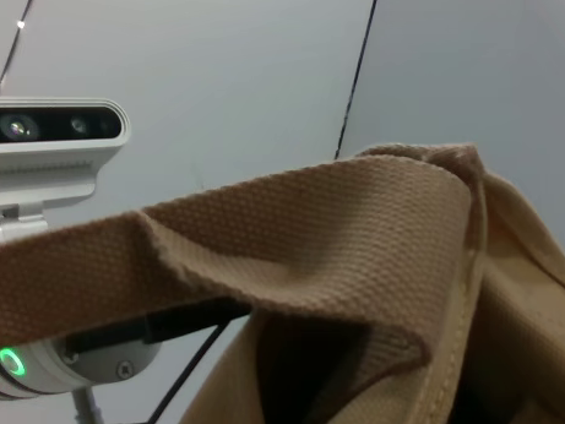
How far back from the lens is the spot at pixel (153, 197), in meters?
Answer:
Around 0.820 meters.
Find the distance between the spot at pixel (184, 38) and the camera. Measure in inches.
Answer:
The depth is 33.3 inches.
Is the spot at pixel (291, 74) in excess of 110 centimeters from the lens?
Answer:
No
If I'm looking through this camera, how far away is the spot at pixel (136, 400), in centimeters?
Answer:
Approximately 81.0 centimeters.
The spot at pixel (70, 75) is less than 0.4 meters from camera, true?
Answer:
No
